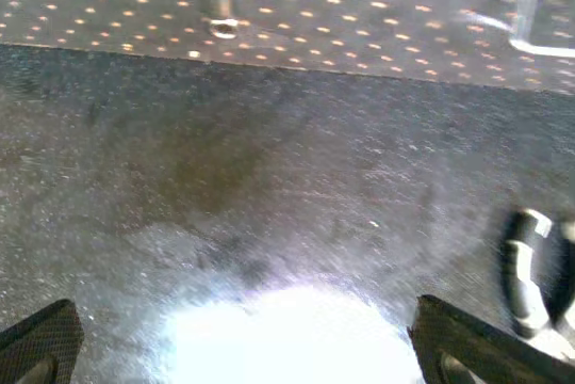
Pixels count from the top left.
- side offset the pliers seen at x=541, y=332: Right by 20.7 cm
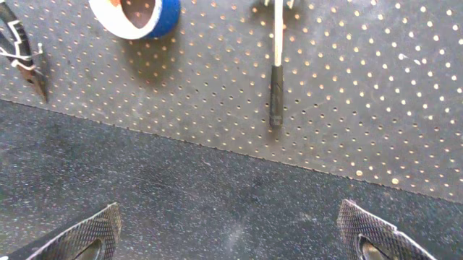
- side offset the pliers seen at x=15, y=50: Left by 31.7 cm
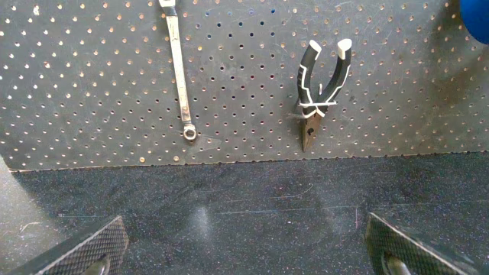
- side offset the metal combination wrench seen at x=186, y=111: Left by 8.9 cm
